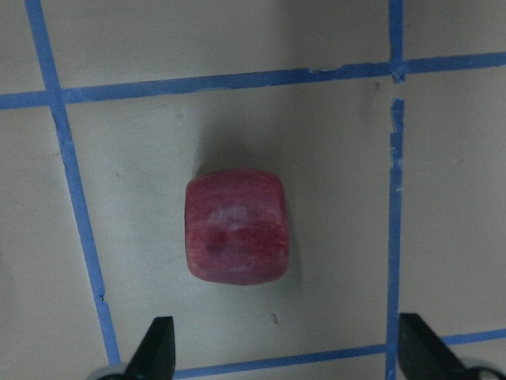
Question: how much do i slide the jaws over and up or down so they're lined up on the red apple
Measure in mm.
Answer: left by 24 mm, then up by 32 mm

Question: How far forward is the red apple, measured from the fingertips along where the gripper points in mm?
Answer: 58 mm

